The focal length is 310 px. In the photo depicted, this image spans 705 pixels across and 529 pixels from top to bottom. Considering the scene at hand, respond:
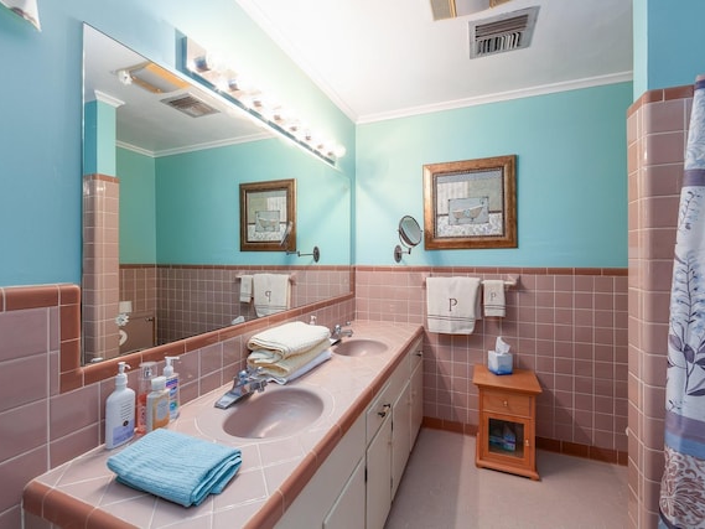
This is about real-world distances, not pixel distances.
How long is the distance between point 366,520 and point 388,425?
367mm

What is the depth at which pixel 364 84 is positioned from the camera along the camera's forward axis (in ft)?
6.61

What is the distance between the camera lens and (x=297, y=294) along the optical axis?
71.0 inches

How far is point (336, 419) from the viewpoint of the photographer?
0.96m

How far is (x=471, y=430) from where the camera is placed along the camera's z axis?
2.23 m

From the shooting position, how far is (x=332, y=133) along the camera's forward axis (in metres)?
2.15

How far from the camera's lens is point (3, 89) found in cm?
66

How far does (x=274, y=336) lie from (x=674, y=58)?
5.30ft

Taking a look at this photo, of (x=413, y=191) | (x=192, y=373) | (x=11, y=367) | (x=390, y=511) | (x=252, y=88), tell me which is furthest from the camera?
(x=413, y=191)

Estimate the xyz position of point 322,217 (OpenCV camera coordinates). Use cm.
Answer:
(-20, -31, 208)

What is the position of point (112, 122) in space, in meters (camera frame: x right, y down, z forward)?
(-0.68, -0.40, 0.89)

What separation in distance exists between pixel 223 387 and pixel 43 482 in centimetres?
56

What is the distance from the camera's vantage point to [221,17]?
124cm

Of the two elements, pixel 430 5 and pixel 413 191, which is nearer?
pixel 430 5

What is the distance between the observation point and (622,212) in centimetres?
190

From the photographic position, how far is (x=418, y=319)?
7.65ft

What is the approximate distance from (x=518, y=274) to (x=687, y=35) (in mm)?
1394

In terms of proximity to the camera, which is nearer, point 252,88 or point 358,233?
point 252,88

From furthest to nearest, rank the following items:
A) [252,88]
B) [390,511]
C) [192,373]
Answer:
1. [390,511]
2. [252,88]
3. [192,373]

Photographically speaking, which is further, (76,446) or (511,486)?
(511,486)

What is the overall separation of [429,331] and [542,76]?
69.9 inches

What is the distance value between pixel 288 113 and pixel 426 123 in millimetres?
1126

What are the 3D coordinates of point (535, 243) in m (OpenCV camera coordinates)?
(1.20, -0.14, 2.06)
